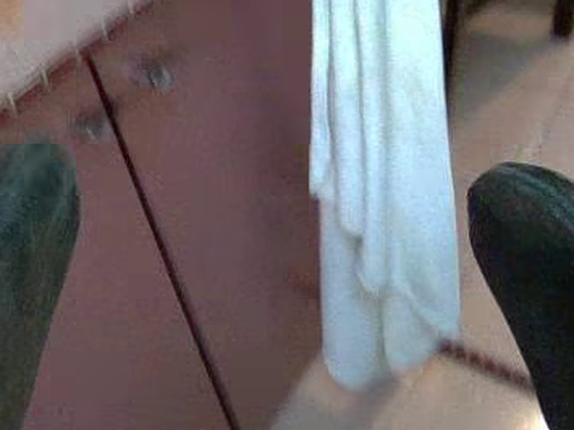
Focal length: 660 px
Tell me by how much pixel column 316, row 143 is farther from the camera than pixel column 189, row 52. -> Approx. 88 millimetres
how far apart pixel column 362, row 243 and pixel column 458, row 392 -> Approx. 357 millimetres
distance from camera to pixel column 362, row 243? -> Approx. 607 millimetres
